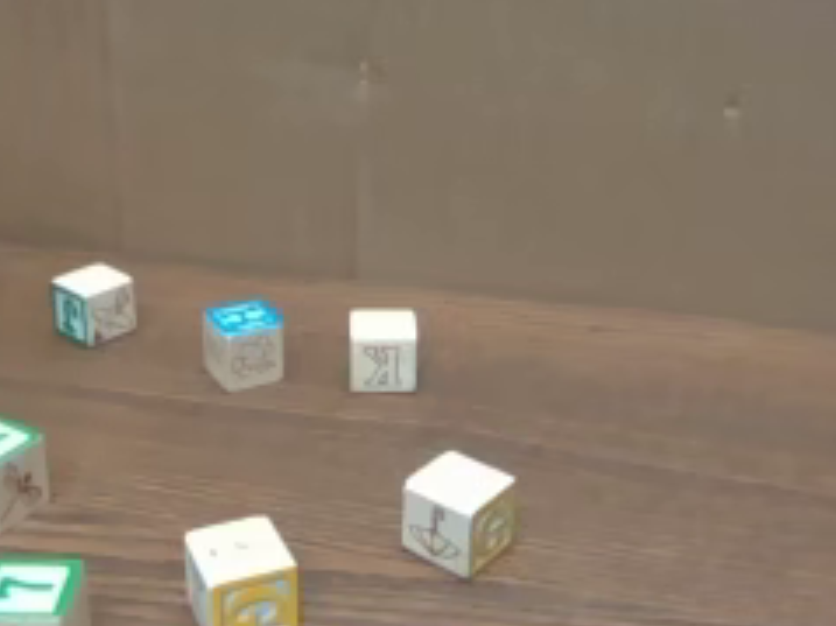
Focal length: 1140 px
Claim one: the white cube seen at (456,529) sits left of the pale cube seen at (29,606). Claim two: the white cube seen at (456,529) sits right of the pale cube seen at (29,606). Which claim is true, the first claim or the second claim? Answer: The second claim
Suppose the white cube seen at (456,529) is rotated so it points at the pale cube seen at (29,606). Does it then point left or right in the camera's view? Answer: Left
